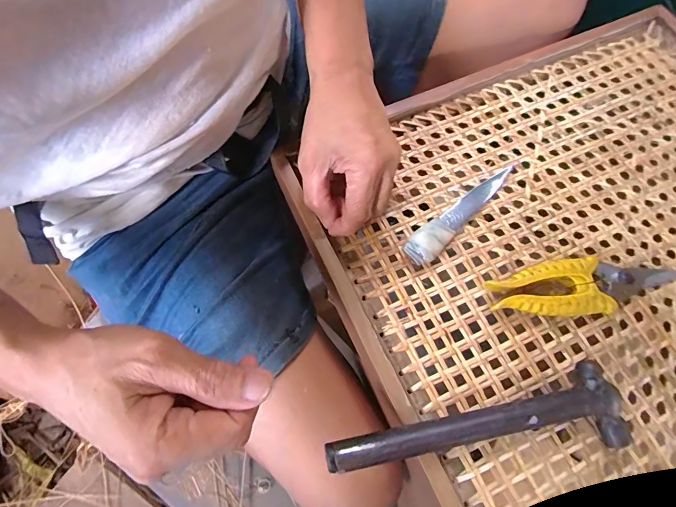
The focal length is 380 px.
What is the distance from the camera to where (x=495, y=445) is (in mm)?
300

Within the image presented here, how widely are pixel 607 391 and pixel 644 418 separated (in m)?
0.053

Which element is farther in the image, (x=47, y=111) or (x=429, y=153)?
(x=429, y=153)

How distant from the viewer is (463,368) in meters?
0.314

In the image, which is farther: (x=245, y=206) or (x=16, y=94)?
(x=245, y=206)

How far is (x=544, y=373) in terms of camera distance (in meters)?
0.320

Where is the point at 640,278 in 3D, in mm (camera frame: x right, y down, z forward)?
(258, 21, 350)

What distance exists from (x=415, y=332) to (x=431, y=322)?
0.054 feet

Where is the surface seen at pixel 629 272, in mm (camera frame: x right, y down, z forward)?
(250, 17, 350)

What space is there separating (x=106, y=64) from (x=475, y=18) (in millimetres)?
421

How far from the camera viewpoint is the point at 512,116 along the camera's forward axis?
406 millimetres

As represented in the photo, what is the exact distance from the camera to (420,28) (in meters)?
0.423

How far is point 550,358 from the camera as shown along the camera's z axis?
1.064 ft

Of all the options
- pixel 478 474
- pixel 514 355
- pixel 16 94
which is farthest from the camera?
pixel 514 355

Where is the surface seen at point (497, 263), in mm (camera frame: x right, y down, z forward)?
(139, 9, 350)

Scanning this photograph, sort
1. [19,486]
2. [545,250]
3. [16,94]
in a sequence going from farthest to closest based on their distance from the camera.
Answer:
[19,486]
[545,250]
[16,94]

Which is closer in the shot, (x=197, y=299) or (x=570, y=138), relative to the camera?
(x=197, y=299)

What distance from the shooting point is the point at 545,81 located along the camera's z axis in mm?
423

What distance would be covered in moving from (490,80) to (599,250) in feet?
0.666

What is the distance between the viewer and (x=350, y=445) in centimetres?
26.5

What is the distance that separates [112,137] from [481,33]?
423mm

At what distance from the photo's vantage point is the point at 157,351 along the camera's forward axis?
18.2 centimetres

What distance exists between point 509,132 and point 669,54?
0.710 feet
